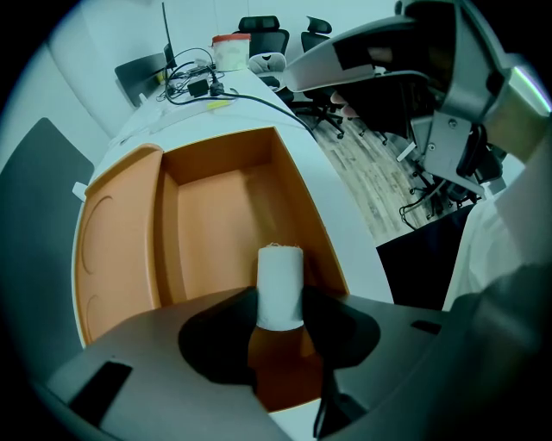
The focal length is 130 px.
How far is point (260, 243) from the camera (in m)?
0.134
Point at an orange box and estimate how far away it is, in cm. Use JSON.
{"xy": [302, 207], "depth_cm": 11.5}
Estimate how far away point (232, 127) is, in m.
0.207
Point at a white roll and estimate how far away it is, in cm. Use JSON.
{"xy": [280, 274], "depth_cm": 9.3}
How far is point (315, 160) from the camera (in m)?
0.186
